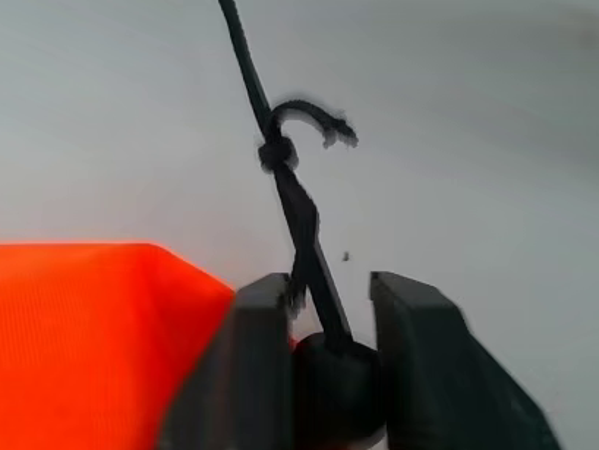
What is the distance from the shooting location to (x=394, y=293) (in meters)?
0.088

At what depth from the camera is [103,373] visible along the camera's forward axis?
0.277 ft

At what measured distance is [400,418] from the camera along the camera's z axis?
3.01 inches

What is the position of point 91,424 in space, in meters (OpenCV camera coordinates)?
(-0.029, 0.028, 0.078)

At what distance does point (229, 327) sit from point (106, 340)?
25 mm

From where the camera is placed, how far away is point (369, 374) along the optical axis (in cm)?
8.3

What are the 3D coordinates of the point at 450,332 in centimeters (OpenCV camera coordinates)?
(2.0, 1.4, 7.6)

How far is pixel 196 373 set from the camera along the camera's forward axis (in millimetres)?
72

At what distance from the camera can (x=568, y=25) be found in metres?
0.209

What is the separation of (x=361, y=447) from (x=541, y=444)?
27mm

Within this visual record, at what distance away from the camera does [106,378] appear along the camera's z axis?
84mm

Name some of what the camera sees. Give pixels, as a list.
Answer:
- black cord stopper [336,390]

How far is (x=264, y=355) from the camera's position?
7.1 cm
